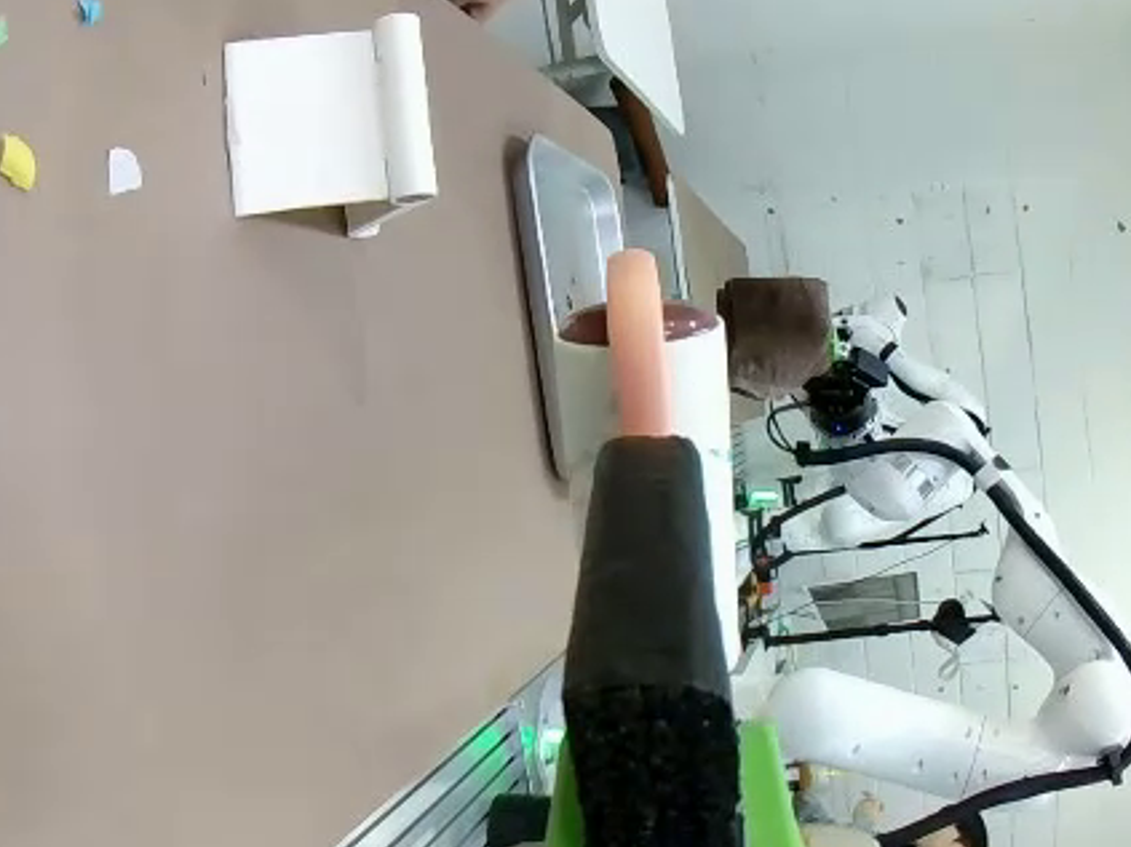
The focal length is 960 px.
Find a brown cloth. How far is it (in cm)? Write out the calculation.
Pixel: (776, 316)
Opposite edges: (772, 279), (772, 396)
Size in the image = 396 − 279 = 117 px
Real size ≈ 12.7 cm
Distance = focal length × real size / size in the image = 960 × 12.7 / 117 = 104.2 cm
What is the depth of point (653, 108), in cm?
164.4
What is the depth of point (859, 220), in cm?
395.3
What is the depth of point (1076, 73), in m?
3.519
